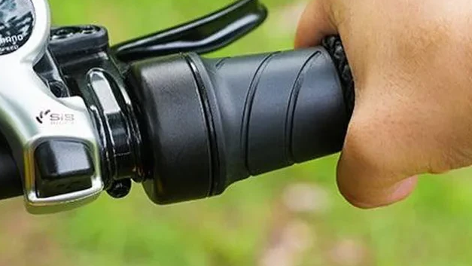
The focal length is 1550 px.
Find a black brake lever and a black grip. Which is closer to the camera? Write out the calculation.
Black brake lever: pixel (202, 29), depth ≈ 55.7 cm
Black grip: pixel (236, 117), depth ≈ 49.2 cm
Compare the depths: 49.2 < 55.7
Closer: black grip
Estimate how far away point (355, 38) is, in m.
0.513
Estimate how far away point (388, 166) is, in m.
0.504
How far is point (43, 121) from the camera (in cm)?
46.9
